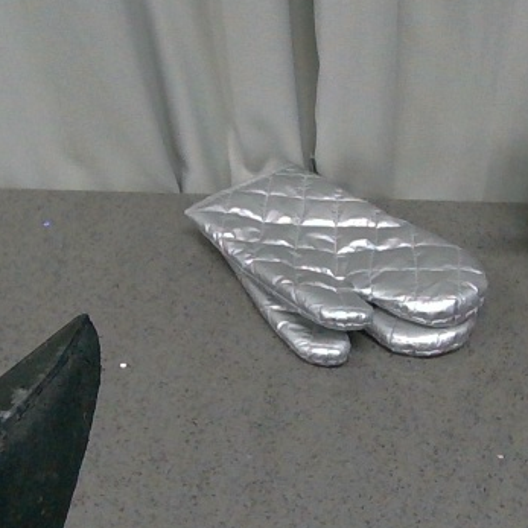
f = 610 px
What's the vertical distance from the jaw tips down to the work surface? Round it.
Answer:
The drop is 0.28 m.
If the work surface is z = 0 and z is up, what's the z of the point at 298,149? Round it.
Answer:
It's 0.06 m up.
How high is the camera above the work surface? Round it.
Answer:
It's 0.35 m up.
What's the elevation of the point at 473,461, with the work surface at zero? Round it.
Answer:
Its height is 0.00 m.
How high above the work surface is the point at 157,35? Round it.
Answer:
Its height is 0.18 m.
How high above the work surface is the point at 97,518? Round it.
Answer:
It's 0.00 m up.
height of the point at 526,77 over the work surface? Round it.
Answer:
It's 0.16 m up.
